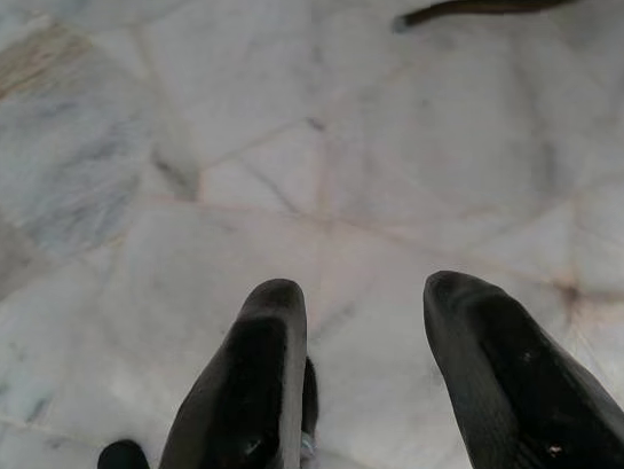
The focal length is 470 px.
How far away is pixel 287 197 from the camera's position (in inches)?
29.72

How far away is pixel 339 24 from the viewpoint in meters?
0.856

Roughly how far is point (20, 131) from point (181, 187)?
340 mm

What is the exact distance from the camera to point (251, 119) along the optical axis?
819 millimetres

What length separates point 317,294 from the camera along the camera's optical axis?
0.699 meters

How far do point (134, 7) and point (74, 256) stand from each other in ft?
1.606

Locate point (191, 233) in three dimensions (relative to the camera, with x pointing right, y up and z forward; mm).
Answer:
(-194, 1, 751)

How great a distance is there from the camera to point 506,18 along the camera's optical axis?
85.1 centimetres

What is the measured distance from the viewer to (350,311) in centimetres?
68.6

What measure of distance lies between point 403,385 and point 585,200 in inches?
16.71

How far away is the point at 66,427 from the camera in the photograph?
688 millimetres

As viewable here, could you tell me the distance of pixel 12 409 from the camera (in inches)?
27.62

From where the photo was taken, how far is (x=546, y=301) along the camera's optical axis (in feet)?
2.190

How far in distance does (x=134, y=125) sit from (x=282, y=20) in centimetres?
33.3

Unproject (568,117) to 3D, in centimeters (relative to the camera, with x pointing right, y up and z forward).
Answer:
(45.5, 20.7, 81.0)

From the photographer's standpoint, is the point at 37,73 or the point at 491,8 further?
the point at 37,73

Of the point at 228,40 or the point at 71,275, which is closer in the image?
the point at 71,275

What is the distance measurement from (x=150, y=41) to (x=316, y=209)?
46.5cm

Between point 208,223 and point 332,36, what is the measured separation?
1.354ft

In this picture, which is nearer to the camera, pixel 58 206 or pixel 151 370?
pixel 151 370

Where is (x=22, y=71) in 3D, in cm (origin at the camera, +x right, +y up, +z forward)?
(-54.4, 30.5, 87.9)
